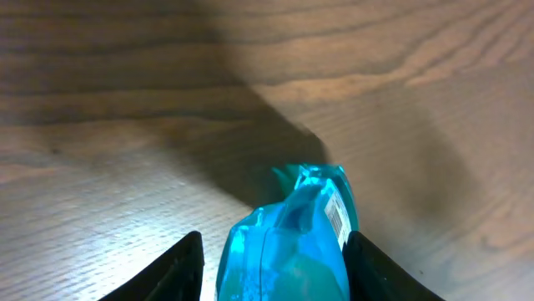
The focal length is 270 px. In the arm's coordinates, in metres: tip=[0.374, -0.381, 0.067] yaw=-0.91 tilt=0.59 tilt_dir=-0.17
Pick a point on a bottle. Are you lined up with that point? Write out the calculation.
Bottle: pixel (288, 243)
Going straight down, the gripper lands at: (266, 246)
Offset right in the picture: about -0.002 m
Offset up in the picture: about 0.009 m
Picture right, in the arm's axes = (cos(yaw), sin(yaw)) = (cos(-0.91), sin(-0.91)) = (0.614, -0.790)
Picture up, in the arm's axes = (-sin(yaw), cos(yaw)) = (0.790, 0.614)
Move = offset right * picture right + offset up * picture up = -0.002 * (0.614, -0.790) + 0.009 * (0.790, 0.614) = (0.006, 0.007) m
Goal = tip + move = (0.374, -0.381) + (0.006, 0.007) = (0.380, -0.374) m
Distance to move = sqrt(0.006^2 + 0.007^2) = 0.009 m
Lined up (within 0.02 m)? 0.009 < 0.02, so yes
